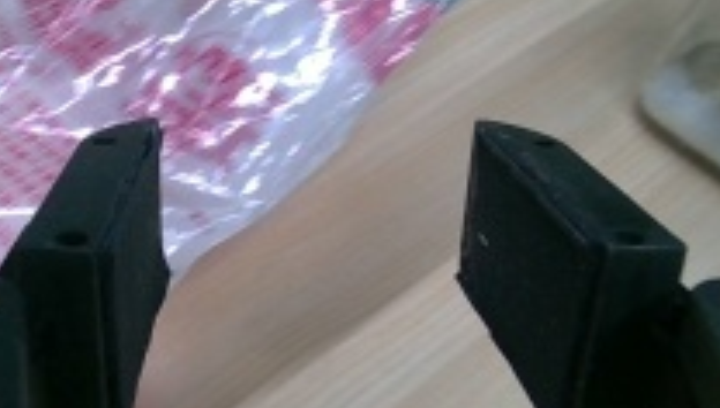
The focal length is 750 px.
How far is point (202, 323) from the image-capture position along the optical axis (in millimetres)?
176

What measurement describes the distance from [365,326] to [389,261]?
21 millimetres

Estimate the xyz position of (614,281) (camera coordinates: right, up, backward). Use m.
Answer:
(0.025, -0.008, -0.078)

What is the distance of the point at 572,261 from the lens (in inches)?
3.15

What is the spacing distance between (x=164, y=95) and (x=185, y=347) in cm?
5.8

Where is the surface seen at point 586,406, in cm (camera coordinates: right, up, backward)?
(2.4, -2.1, -8.4)

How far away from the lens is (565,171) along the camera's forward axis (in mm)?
92

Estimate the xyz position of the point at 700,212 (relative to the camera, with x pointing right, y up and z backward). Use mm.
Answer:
(98, -2, -232)

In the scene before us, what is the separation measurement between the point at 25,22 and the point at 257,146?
6.5 cm

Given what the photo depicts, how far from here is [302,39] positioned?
171mm

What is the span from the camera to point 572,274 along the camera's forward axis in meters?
0.080

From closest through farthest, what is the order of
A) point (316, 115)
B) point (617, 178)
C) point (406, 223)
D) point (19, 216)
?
point (19, 216) < point (316, 115) < point (406, 223) < point (617, 178)

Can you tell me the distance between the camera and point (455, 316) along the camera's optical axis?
19.3 cm

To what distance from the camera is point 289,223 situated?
0.199 m

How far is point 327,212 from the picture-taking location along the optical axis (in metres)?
0.203

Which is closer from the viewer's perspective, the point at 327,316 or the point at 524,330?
the point at 524,330

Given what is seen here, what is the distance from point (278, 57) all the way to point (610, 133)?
0.123 metres

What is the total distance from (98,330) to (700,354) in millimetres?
57

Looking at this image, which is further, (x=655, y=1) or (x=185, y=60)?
(x=655, y=1)

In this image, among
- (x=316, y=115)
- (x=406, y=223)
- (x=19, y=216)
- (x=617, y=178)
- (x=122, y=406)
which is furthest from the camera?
(x=617, y=178)

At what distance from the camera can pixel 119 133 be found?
99 mm

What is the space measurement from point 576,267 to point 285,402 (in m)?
0.105

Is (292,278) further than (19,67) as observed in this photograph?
Yes
